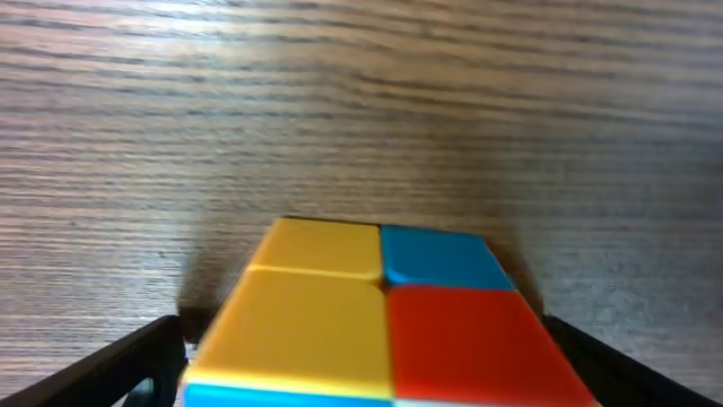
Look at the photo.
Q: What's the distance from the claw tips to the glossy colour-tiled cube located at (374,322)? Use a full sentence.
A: The distance from the fingertips to the glossy colour-tiled cube located at (374,322) is 1.6 inches.
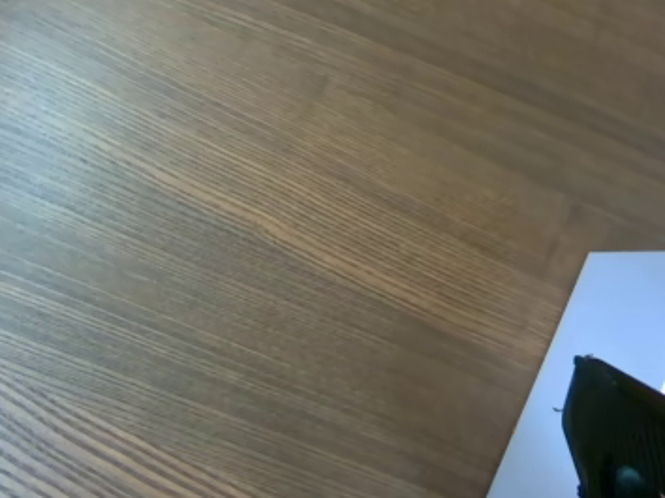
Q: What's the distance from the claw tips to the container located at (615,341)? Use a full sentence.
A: The distance from the fingertips to the container located at (615,341) is 10.4 inches.
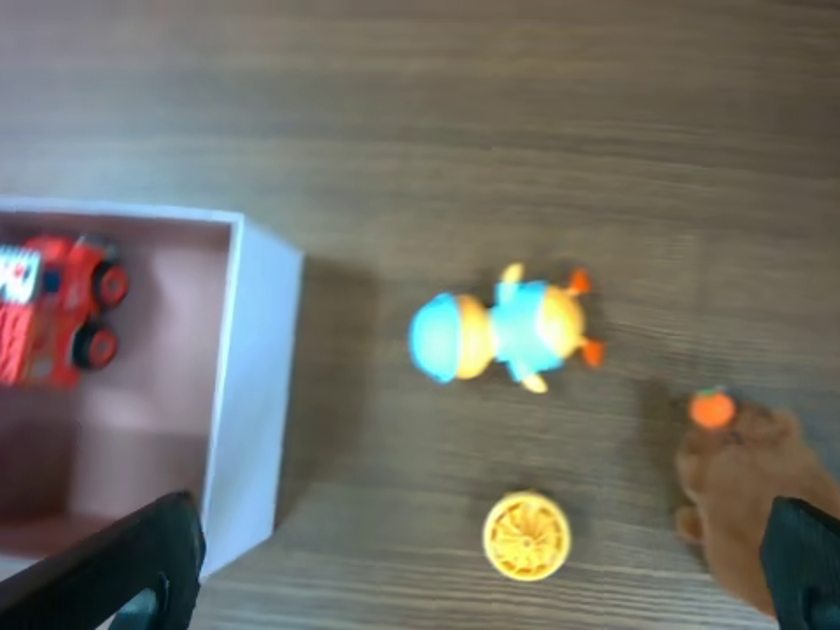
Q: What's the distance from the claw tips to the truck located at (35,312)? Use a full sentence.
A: The distance from the fingertips to the truck located at (35,312) is 14.1 inches.
